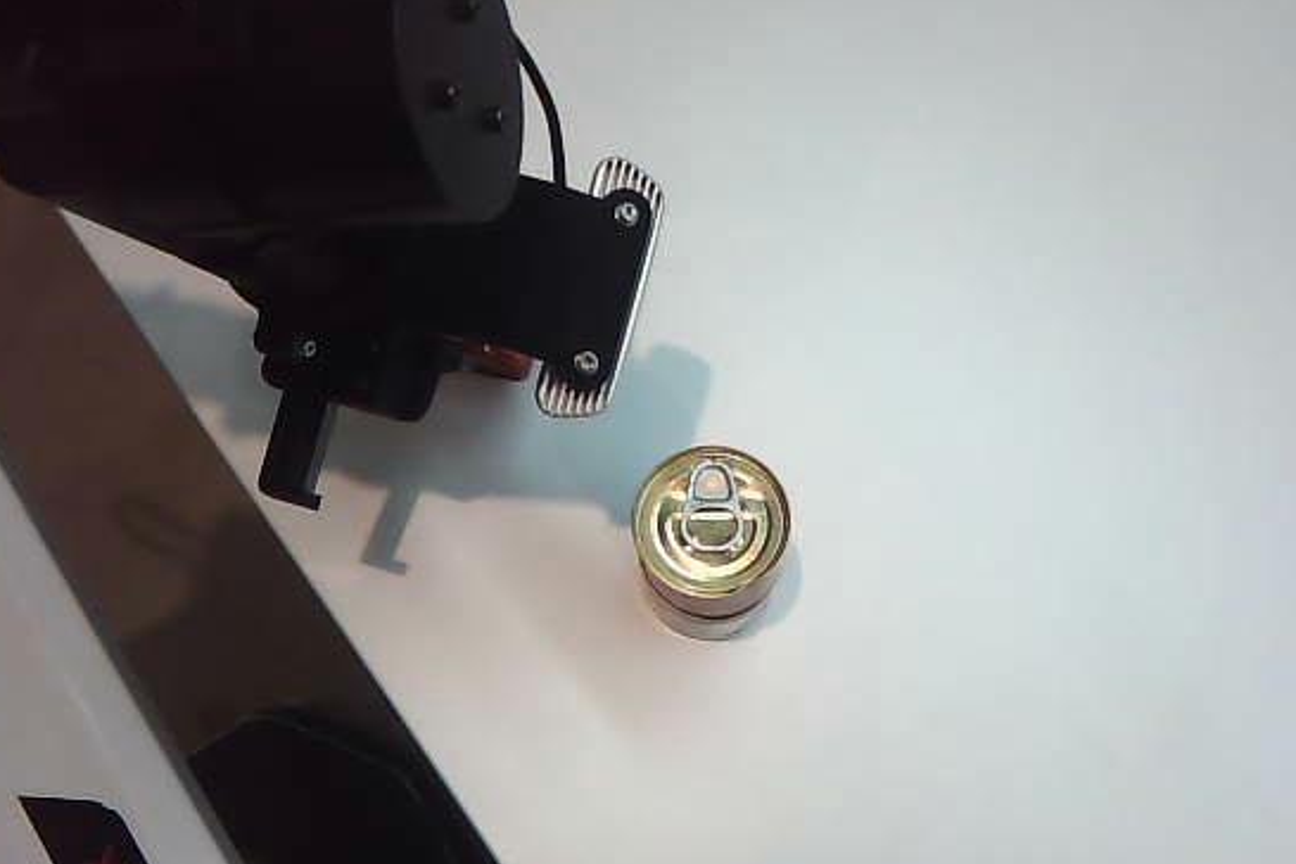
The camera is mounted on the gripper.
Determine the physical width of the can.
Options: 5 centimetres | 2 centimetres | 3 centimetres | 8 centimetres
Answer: 5 centimetres
